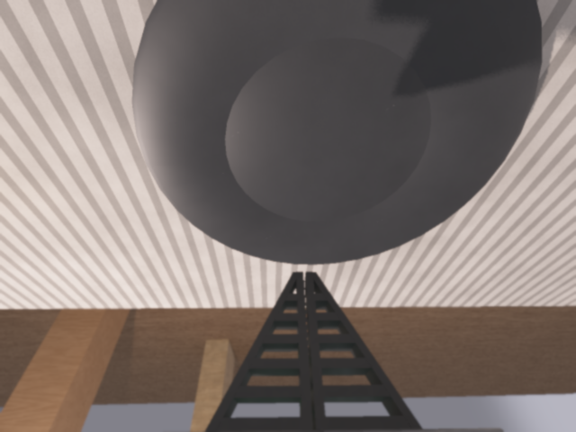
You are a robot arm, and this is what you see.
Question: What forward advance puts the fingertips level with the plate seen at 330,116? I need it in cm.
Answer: 9.3 centimeters more.

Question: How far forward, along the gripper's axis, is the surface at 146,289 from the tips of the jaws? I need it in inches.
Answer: 3.6 inches along the approach axis.

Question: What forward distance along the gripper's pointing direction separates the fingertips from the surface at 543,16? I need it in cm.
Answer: About 9.9 centimeters along the axis.

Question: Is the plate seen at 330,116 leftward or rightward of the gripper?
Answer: Right for the plate seen at 330,116.

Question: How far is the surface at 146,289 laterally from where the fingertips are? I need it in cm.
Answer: About 17.7 centimeters to the left.

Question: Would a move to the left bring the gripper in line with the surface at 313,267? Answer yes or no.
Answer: No

